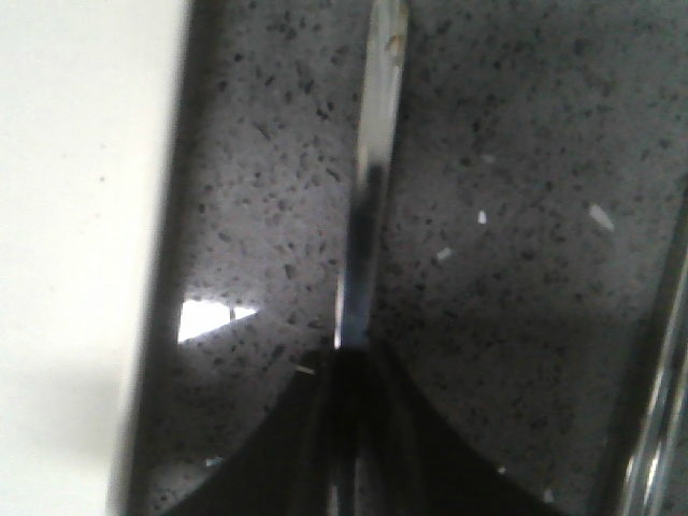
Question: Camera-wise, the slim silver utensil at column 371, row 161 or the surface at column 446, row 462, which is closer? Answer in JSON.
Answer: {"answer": "surface at column 446, row 462"}

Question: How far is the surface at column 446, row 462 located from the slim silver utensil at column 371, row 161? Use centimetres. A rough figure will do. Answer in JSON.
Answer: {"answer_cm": 7}

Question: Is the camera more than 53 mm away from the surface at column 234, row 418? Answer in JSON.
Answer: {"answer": true}

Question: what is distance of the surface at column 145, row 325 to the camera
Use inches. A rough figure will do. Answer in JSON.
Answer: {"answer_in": 5}

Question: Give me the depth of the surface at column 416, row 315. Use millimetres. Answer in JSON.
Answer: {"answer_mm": 126}

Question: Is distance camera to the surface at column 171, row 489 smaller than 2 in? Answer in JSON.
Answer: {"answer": false}

